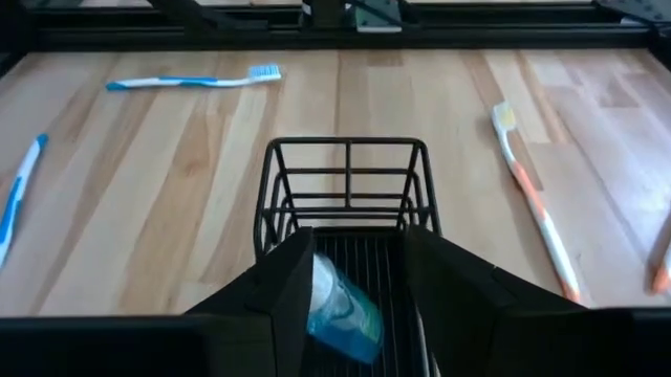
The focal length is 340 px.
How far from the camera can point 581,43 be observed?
37.9 cm

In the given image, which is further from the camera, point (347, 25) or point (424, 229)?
point (347, 25)

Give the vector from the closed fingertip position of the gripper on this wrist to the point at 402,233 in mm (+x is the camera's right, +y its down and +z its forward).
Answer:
(37, 15, 128)

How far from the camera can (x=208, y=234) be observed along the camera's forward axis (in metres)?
0.248

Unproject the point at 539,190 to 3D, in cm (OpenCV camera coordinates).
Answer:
(16.1, 0.4, 26.4)

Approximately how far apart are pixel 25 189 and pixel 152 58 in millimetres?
195

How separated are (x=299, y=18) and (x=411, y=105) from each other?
180 millimetres

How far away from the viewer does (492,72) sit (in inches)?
14.12

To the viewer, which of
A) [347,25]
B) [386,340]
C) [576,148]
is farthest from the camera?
[347,25]

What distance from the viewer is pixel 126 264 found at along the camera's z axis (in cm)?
23.4

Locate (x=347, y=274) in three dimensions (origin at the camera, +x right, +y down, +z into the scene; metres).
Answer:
(0.009, 0.059, 0.222)

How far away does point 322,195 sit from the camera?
0.246 metres

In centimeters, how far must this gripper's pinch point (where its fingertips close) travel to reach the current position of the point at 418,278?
2.2

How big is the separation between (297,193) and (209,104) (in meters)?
0.159

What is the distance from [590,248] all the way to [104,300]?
1.077 ft

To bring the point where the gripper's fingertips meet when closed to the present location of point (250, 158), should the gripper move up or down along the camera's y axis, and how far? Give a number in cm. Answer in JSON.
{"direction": "up", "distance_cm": 4.1}

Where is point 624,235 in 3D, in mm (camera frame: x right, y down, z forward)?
(206, 36, 238)

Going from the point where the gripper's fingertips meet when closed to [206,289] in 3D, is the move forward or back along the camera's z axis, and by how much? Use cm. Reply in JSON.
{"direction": "forward", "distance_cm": 11.3}

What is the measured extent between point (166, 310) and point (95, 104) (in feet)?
0.806

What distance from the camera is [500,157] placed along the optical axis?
28.6cm

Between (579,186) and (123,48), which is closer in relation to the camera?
(579,186)

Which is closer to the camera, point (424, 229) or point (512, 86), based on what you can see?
point (424, 229)

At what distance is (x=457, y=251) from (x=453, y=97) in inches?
11.26

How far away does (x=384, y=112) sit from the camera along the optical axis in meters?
0.324

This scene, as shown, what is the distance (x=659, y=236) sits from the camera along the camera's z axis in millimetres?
237

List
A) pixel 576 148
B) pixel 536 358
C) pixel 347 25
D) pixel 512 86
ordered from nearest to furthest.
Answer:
pixel 536 358
pixel 576 148
pixel 512 86
pixel 347 25

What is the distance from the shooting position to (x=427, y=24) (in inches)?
15.11
